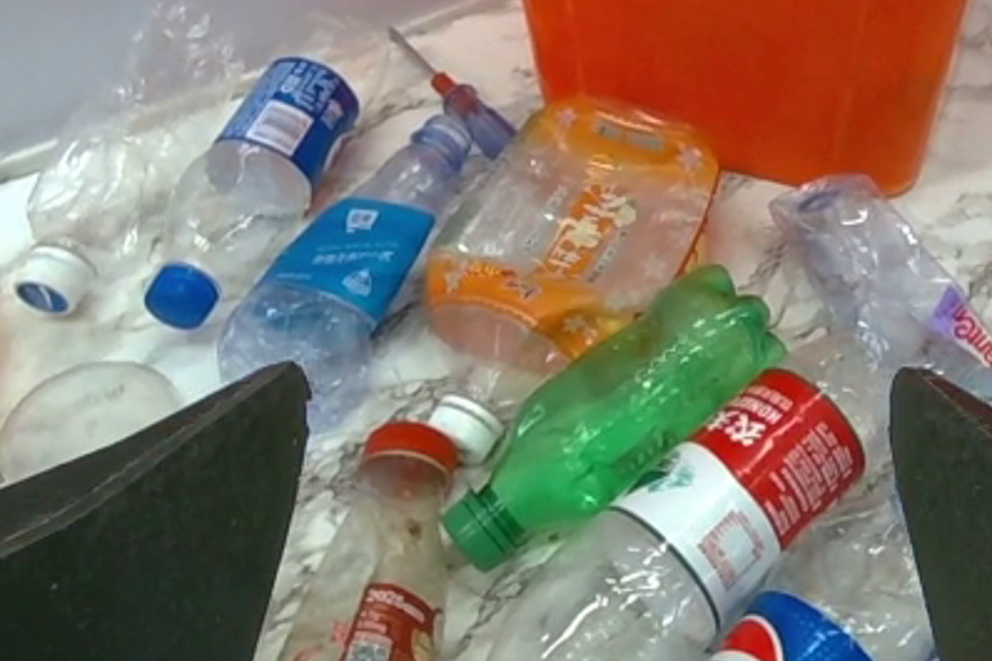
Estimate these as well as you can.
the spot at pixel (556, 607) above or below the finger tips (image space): Below.
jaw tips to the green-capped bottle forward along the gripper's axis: 4.8 in.
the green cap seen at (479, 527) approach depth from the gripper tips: 3.5 in.
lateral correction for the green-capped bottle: Left by 0.4 in.
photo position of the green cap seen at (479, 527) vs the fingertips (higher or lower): Lower.
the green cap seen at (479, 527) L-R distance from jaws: Left by 2.3 in.
